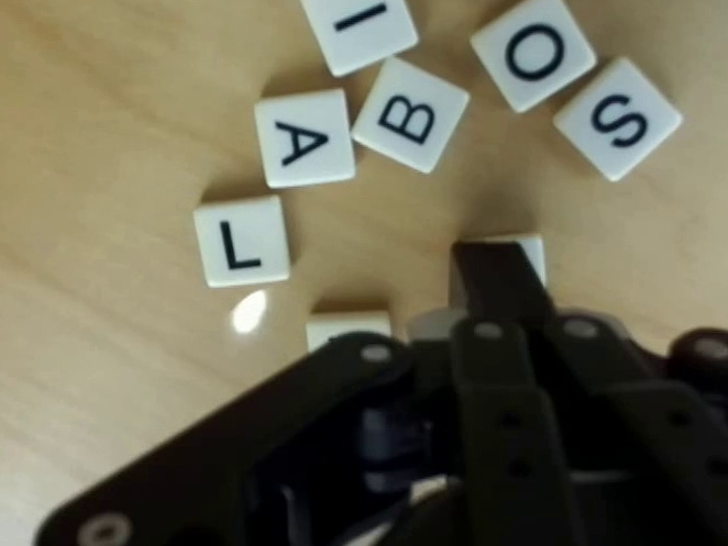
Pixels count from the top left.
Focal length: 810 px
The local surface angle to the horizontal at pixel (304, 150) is 1 deg.
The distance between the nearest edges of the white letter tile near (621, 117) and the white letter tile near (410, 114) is 18mm.
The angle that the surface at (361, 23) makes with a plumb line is 89 deg.
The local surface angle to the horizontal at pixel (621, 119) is 0 deg.
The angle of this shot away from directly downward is 23 deg.
